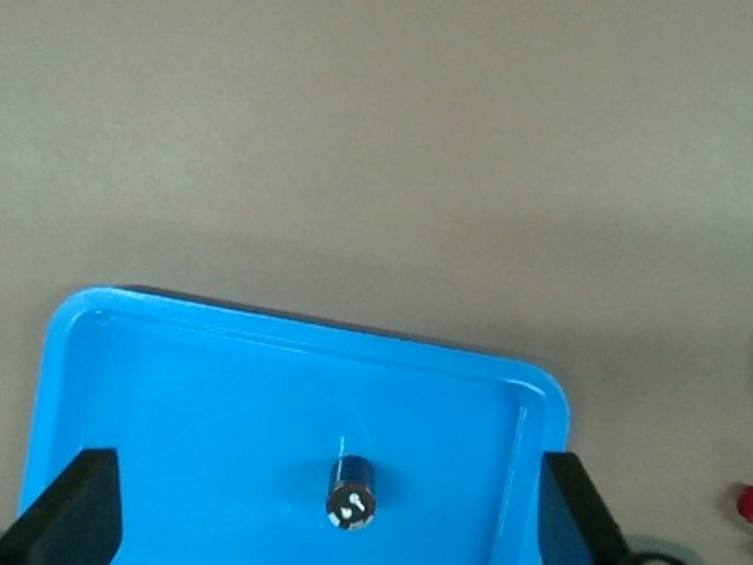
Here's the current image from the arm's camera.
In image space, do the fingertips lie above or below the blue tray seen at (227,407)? below
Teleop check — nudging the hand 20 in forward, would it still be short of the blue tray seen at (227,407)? nope
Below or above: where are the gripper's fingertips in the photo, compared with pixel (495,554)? above
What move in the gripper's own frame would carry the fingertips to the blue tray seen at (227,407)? left 8.8 cm, down 8.9 cm, forward 30.3 cm
